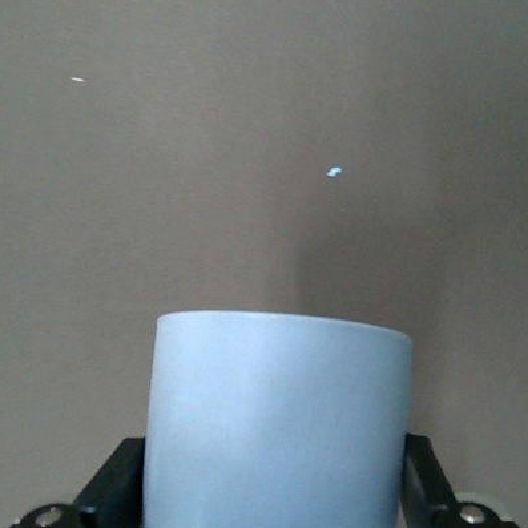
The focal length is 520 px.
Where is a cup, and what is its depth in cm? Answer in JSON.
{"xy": [278, 411], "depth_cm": 11.3}
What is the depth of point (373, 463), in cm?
12.2
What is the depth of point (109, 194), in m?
0.27
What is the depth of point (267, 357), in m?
0.11
